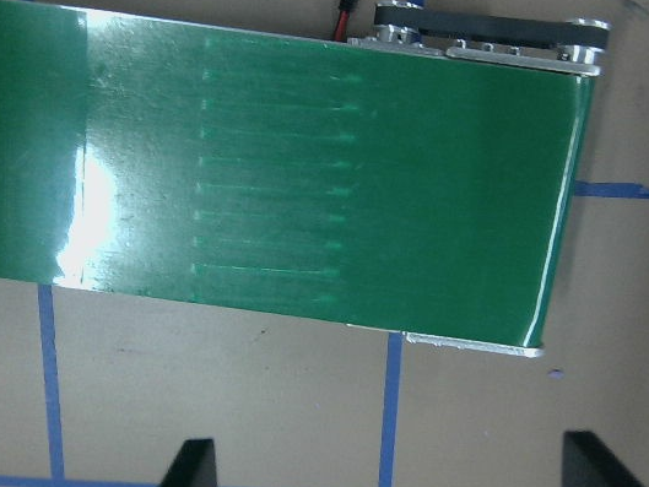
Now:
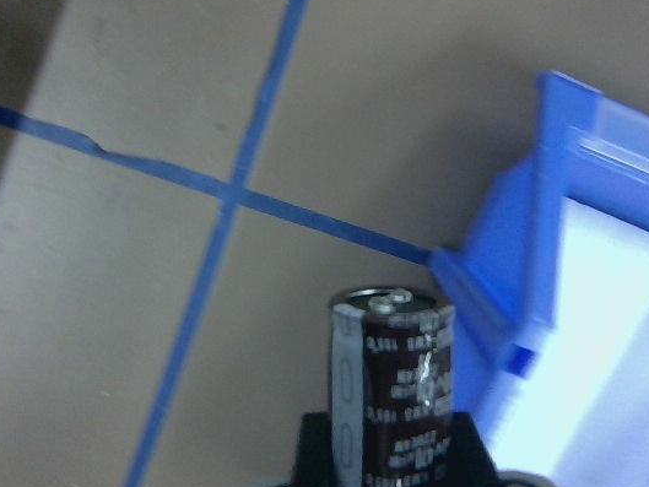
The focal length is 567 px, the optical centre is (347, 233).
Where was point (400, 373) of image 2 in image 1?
out of view
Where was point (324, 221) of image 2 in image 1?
out of view
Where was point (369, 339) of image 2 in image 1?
out of view
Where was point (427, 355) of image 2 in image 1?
out of view
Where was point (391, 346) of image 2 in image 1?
out of view
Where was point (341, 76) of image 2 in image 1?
out of view
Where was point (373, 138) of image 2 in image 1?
out of view
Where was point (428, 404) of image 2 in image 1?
out of view
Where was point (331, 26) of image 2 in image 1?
out of view
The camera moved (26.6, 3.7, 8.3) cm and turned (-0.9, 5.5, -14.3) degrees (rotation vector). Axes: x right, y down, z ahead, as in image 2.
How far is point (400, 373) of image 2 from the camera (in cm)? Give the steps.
Same point in image 1: out of view, so can't triangulate
Estimated depth ≈ 13.1 cm
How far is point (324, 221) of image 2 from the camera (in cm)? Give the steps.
Same point in image 1: out of view, so can't triangulate
Estimated depth ≈ 32.5 cm
